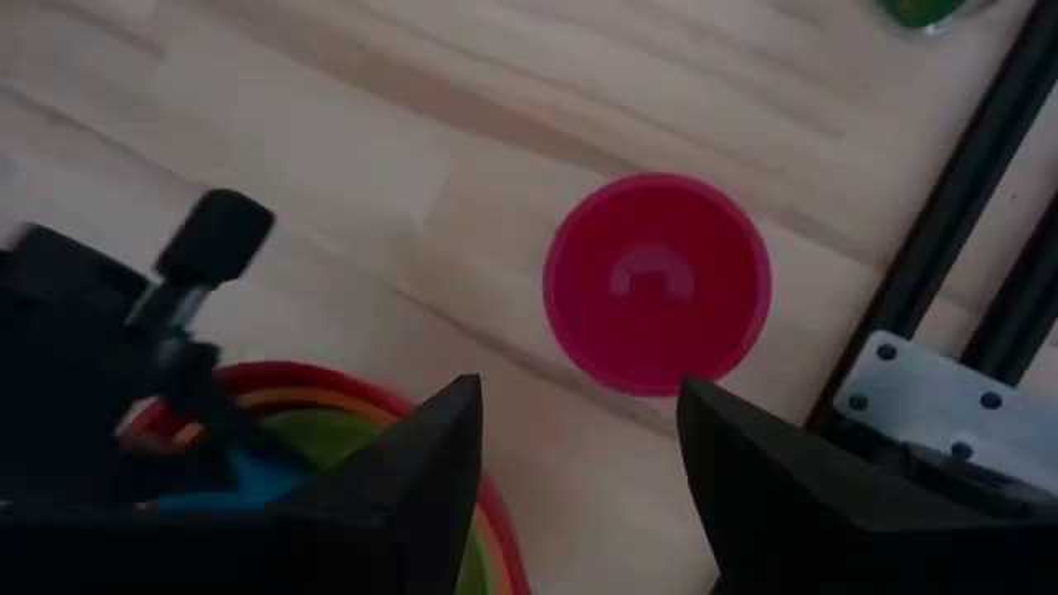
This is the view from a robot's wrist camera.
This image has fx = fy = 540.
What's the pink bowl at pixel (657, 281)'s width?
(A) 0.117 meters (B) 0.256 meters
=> (A) 0.117 meters
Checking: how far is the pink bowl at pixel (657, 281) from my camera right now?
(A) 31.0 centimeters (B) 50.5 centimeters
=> (A) 31.0 centimeters
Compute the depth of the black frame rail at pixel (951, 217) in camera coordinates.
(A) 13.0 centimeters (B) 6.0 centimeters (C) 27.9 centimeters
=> (C) 27.9 centimeters
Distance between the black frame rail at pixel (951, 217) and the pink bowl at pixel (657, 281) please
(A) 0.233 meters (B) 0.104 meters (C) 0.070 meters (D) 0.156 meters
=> (D) 0.156 meters
